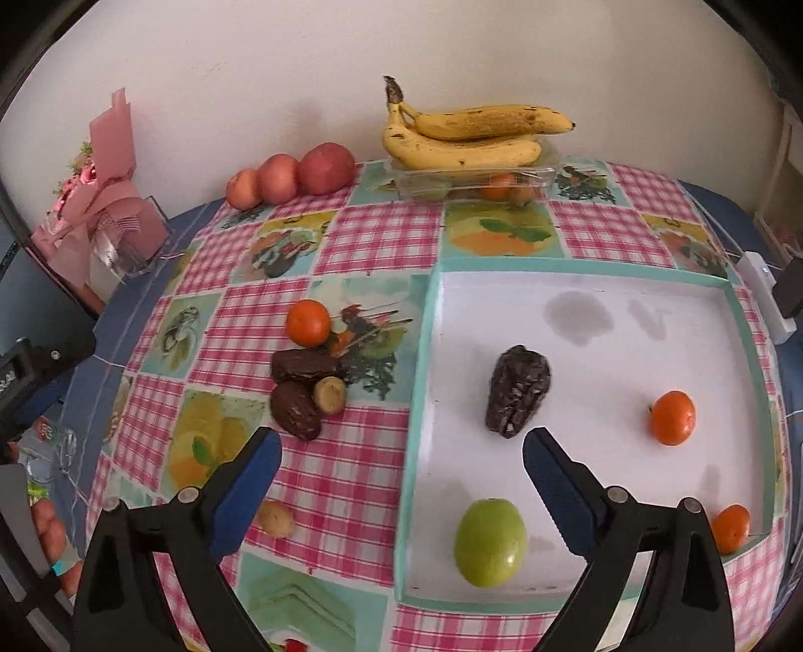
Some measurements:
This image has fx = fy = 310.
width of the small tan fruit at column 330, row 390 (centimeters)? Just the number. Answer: 2.4
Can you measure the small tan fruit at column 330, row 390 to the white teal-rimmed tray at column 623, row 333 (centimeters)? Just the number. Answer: 22.8
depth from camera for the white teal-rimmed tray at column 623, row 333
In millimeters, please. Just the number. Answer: 196
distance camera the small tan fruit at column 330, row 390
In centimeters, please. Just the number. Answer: 21.0
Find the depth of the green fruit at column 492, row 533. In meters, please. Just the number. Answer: 0.129
